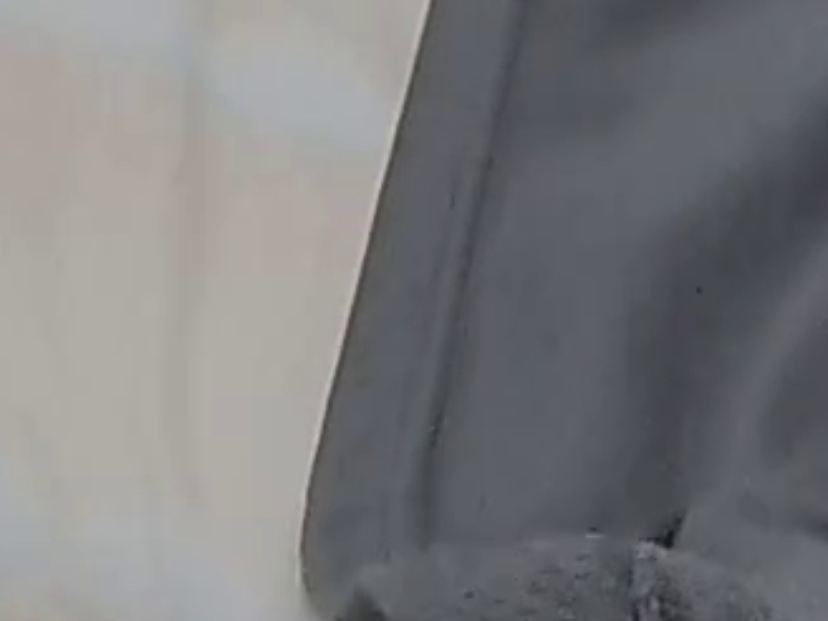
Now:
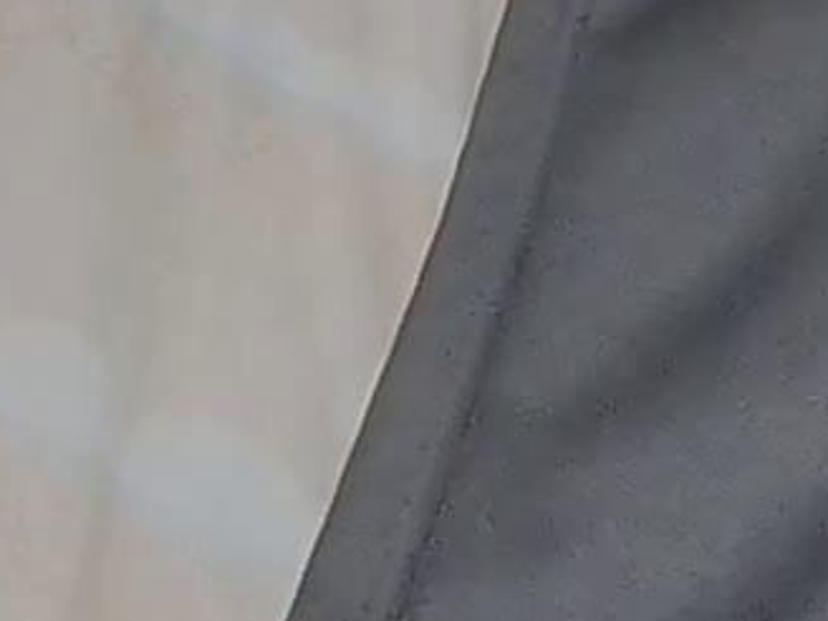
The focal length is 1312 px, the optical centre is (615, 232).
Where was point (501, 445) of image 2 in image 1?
[558, 31]
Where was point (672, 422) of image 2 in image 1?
[711, 10]
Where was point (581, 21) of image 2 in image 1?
out of view
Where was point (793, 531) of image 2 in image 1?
out of view
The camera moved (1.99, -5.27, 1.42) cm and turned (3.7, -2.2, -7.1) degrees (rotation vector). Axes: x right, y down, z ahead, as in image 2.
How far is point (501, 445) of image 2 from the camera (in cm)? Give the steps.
In image 1: (558, 31)
Lens distortion: small
Without the rotation = (558, 31) rotated by (-3.7, 2.2, 7.1) degrees = (628, 115)
Disparity in y = 115 - 445 = -330 px
Pixels from centre = 115 - 232 = -117 px
Depth = (focal length × move down - pixels from centre × move ahead) / disparity = (1312 × (-5.27) - (-117) × 1.42) / (-330) = (-6914.24 - (-166.14)) / (-330) = -6748.1 / (-330) = 20.4 cm
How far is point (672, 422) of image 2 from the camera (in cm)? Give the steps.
In image 1: (711, 10)
Lens distortion: small
Without the rotation = (711, 10) rotated by (-3.7, 2.2, 7.1) degrees = (782, 112)
Disparity in y = 112 - 422 = -310 px
Pixels from centre = 112 - 232 = -120 px
Depth = (focal length × move down - pixels from centre × move ahead) / disparity = (1312 × (-5.27) - (-120) × 1.42) / (-310) = (-6914.24 - (-170.4)) / (-310) = -6743.84 / (-310) = 21.8 cm
